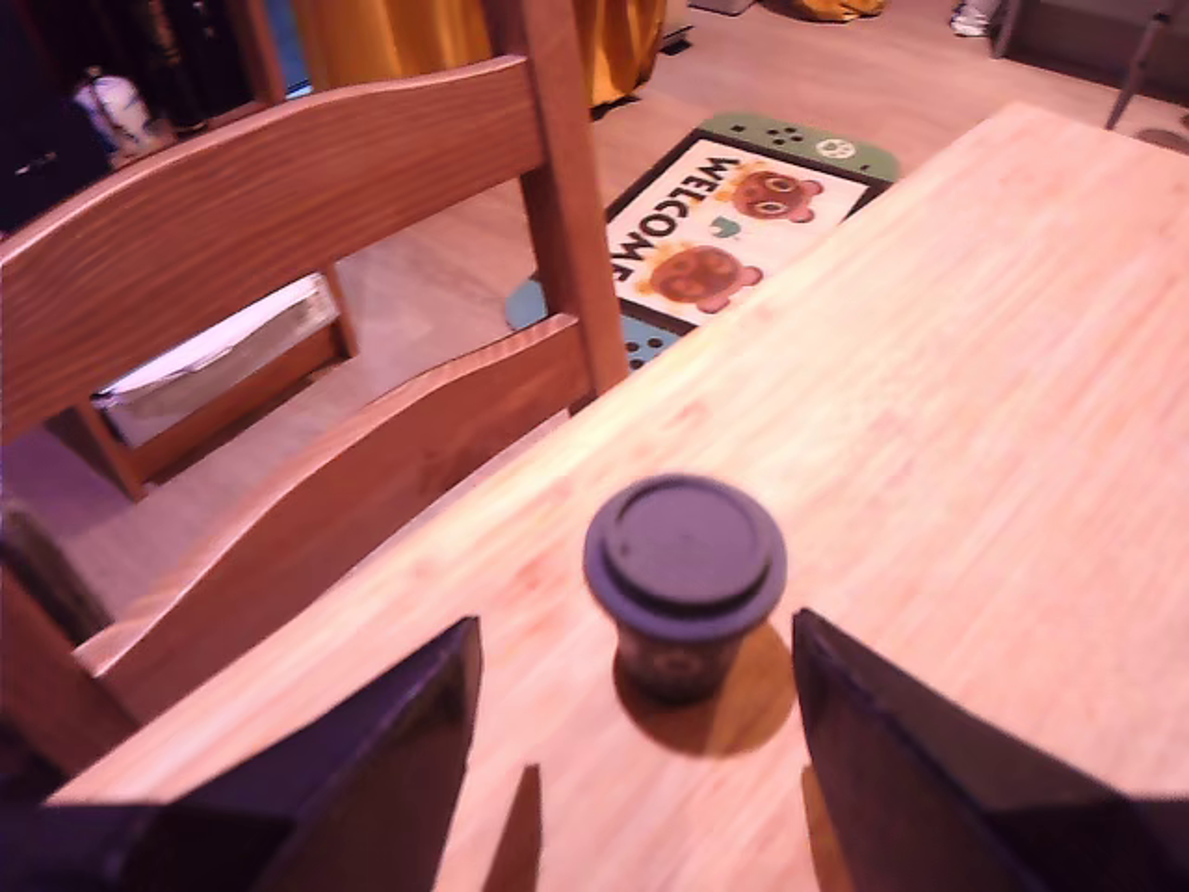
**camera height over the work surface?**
0.160 meters

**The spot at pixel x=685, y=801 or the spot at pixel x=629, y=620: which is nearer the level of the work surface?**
the spot at pixel x=685, y=801

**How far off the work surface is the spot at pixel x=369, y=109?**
0.017 meters

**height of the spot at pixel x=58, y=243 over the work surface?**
0.017 meters

